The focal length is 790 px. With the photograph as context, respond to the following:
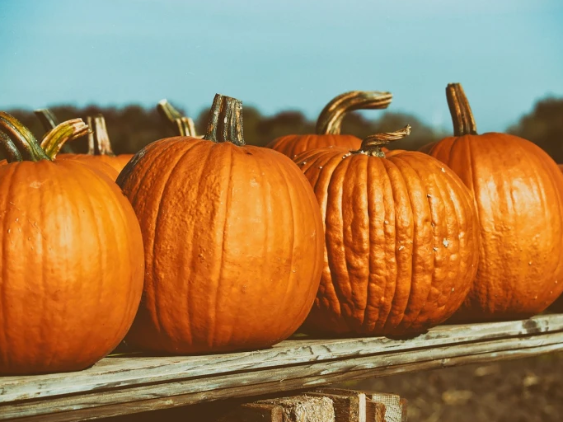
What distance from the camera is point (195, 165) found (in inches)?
91.8

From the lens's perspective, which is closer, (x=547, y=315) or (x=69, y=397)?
(x=69, y=397)

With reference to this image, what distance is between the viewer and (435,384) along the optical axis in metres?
7.01

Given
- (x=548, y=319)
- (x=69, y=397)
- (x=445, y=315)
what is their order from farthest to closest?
(x=548, y=319) → (x=445, y=315) → (x=69, y=397)

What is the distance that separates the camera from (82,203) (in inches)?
79.3

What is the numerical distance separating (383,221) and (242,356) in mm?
677

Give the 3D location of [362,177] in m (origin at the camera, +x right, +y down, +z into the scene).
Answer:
(0.27, -0.11, 2.67)

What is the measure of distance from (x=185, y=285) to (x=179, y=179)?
312 mm

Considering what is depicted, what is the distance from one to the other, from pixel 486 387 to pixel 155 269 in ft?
17.6

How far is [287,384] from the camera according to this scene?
2427 millimetres

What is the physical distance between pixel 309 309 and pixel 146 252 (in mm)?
564

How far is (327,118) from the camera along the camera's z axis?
3790 mm

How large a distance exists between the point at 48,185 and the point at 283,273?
73 centimetres

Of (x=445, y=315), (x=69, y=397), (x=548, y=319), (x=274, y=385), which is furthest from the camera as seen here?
(x=548, y=319)

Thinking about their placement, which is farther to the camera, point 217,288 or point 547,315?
point 547,315

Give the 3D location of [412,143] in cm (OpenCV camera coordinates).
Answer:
(136, -70, 816)

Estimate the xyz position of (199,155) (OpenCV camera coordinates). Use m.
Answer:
(-0.24, -0.17, 2.37)

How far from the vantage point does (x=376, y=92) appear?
12.3ft

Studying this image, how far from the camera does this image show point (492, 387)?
22.8ft

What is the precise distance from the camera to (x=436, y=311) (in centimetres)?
276

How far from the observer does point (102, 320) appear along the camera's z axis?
2.05 meters

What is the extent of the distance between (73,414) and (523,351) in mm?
2028
